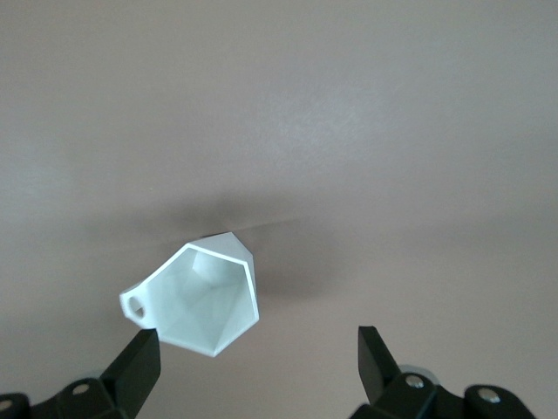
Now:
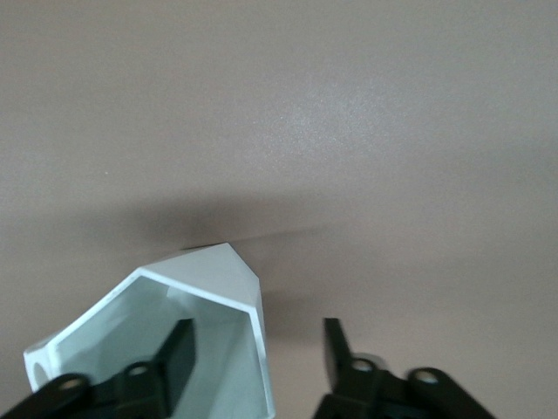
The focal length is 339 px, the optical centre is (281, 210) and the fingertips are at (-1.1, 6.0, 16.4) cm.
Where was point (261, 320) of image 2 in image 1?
[253, 278]
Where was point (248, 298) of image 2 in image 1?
[244, 261]
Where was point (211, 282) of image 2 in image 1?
[226, 251]
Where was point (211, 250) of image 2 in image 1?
[221, 236]
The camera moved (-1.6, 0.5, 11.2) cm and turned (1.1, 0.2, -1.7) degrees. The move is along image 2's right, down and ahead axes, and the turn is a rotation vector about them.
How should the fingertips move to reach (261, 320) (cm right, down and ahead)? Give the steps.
In image 1: (253, 278)
Lens distortion: small
With the camera's turn undone = (253, 278) rotated by (-1.1, -0.2, 1.7) degrees = (250, 284)
Disparity in y = 284 - 320 = -36 px
Pixels from centre = 284 - 210 = 74 px
Depth = (focal length * move down - pixels from centre * move ahead) / disparity = (339 * 0.5 - 74 * 11.2) / (-36) = (169.5 - 828.8) / (-36) = -659.3 / (-36) = 18.3 cm
Right of the camera = (x - centre x) * depth / focal length = (261 - 281) * 18.3 / 339 = -1.1 cm
Down from the camera = (y - centre y) * depth / focal length = (320 - 210) * 18.3 / 339 = 5.9 cm
Offset = (right, down, depth) - fingertips = (-1.1, 5.9, 18.3) - (-1.1, 6.0, 16.4) = (0.0, -0.1, 1.9) cm
Between the fingers? no
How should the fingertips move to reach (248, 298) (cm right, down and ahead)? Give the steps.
In image 1: (244, 261)
Lens distortion: small
With the camera's turn undone = (244, 261) rotated by (-1.1, -0.2, 1.7) degrees = (241, 267)
Disparity in y = 267 - 298 = -31 px
Pixels from centre = 267 - 210 = 57 px
Depth = (focal length * move down - pixels from centre * move ahead) / disparity = (339 * 0.5 - 57 * 11.2) / (-31) = (169.5 - 638.4) / (-31) = -468.9 / (-31) = 15.1 cm
Right of the camera = (x - centre x) * depth / focal length = (248 - 281) * 15.1 / 339 = -1.5 cm
Down from the camera = (y - centre y) * depth / focal length = (298 - 210) * 15.1 / 339 = 3.9 cm
Offset = (right, down, depth) - fingertips = (-1.5, 3.9, 15.1) - (-1.1, 6.0, 16.4) = (-0.4, -2.1, -1.3) cm
Between the fingers? no
